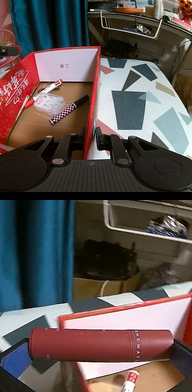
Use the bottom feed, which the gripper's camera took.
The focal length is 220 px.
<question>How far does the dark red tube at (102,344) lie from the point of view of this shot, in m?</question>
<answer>0.129</answer>
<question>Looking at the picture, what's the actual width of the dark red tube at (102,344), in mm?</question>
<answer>21</answer>
